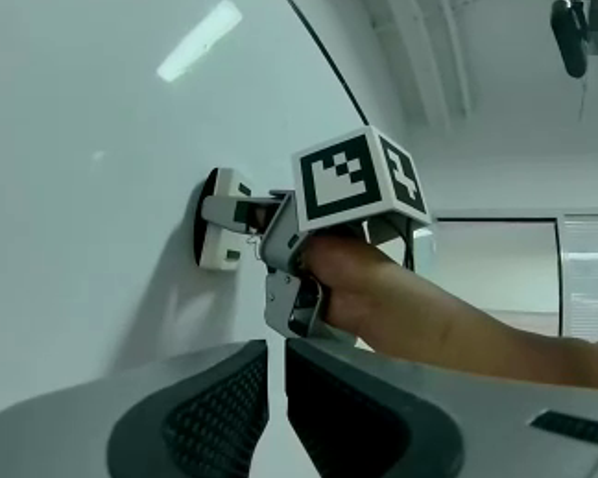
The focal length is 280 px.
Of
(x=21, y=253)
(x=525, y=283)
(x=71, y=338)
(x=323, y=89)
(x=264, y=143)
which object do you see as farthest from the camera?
(x=525, y=283)

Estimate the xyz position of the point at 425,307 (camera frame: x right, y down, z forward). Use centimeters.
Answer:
(8.4, 4.6, 18.0)

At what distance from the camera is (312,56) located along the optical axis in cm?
46.8

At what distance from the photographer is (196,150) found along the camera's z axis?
0.29 meters

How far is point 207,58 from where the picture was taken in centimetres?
28.7

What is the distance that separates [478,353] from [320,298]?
0.12m

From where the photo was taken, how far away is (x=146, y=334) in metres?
0.25

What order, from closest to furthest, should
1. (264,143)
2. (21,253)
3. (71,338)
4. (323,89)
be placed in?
(21,253) < (71,338) < (264,143) < (323,89)

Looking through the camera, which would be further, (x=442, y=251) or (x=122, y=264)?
(x=442, y=251)

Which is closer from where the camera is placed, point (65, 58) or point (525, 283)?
point (65, 58)

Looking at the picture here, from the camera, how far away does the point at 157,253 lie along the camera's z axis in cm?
25.7

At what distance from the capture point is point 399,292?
0.605 ft

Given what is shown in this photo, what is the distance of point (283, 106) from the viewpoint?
403mm

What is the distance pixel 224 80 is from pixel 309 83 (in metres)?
0.20

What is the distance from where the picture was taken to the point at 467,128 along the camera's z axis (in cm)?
232.6

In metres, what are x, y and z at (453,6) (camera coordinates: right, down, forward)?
(1.227, -1.718, 1.581)

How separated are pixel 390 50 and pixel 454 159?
1.11 meters

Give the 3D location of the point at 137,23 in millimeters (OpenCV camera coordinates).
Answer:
(-166, -225, 211)

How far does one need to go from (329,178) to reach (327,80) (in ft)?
1.41

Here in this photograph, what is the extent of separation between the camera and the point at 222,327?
0.33 m

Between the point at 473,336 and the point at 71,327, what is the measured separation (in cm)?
31.0

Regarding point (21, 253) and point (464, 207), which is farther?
point (464, 207)

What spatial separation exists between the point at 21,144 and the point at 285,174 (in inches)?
12.93
